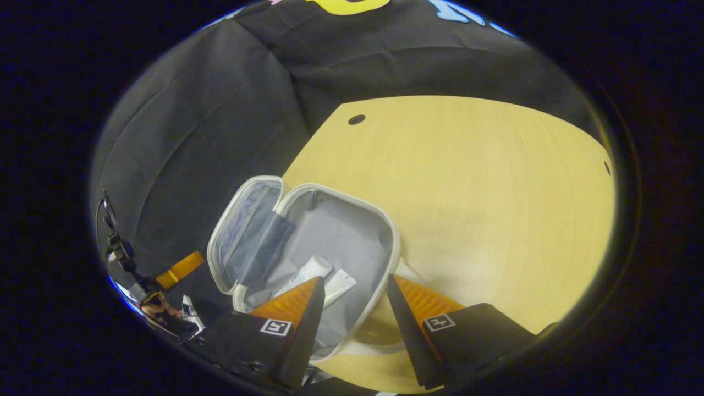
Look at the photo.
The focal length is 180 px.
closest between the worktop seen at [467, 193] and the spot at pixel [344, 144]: The worktop seen at [467, 193]
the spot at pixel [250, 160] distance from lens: 76.0 cm
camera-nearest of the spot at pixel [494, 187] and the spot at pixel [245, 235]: The spot at pixel [494, 187]
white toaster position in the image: Not in view
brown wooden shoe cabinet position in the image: Not in this picture
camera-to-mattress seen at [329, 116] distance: Not in this picture
